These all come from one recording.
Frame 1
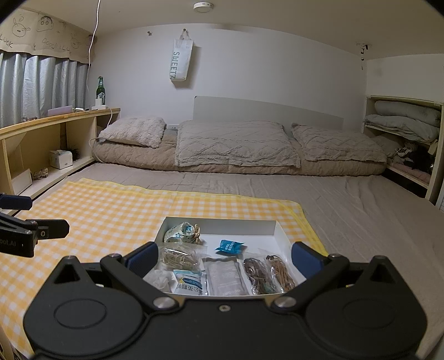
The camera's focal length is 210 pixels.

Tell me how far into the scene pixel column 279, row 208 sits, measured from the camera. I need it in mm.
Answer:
748
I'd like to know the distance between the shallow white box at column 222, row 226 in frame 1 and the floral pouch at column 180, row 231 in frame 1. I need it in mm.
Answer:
124
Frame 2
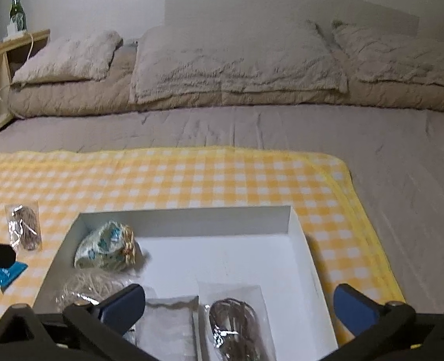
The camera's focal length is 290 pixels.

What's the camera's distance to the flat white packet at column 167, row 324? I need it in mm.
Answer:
274
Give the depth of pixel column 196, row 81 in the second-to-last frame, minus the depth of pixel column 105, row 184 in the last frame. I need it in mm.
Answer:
712
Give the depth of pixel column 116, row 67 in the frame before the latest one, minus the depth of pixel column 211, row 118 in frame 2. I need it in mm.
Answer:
360
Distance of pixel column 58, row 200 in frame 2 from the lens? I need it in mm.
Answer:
517
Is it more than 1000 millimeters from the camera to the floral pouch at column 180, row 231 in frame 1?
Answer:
no
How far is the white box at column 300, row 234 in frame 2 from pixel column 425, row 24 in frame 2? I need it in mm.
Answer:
1409
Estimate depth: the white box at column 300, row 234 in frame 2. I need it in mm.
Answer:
354
